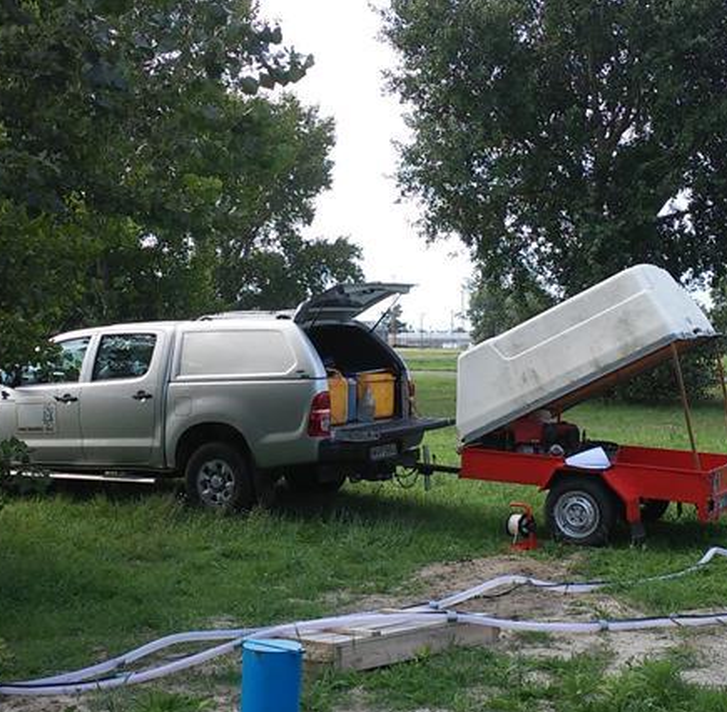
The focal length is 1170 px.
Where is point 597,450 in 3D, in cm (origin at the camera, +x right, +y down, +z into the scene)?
(197, 80, 980)

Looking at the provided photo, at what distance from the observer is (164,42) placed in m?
6.70

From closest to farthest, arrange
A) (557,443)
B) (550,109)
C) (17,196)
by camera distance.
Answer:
(17,196)
(557,443)
(550,109)

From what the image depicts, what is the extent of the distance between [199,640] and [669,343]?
4.60 m

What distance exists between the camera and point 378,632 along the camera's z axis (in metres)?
6.07

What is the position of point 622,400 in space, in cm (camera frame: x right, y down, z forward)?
(628, 107, 2821)

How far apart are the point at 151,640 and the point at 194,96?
321 cm

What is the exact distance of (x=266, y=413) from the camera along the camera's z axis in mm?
10430

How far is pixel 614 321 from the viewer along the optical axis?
9.56 m

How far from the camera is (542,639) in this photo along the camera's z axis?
6626mm

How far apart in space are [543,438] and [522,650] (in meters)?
3.96

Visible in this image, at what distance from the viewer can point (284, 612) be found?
7.40 meters

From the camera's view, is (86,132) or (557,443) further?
(557,443)

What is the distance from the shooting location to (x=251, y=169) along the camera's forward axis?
23.6 feet

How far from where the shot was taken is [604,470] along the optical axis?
31.3 ft

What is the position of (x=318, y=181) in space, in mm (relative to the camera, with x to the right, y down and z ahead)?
(-1536, -5973, 40396)

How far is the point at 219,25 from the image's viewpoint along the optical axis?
668cm

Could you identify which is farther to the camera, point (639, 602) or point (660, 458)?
point (660, 458)

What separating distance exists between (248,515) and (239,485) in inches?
12.4

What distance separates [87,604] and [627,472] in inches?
173

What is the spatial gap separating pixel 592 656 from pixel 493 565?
298 centimetres

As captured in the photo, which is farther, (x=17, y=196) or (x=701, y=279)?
(x=701, y=279)

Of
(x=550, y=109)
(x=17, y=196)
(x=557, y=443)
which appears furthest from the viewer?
(x=550, y=109)
